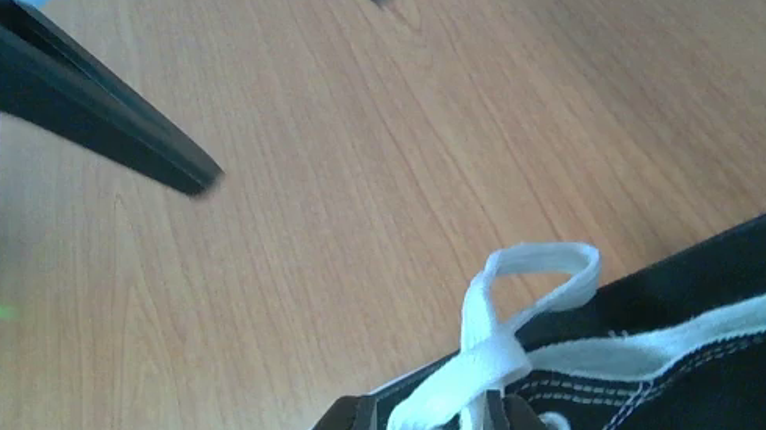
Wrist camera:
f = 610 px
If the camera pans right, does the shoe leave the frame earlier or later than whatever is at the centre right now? later
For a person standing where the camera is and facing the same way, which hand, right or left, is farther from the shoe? left
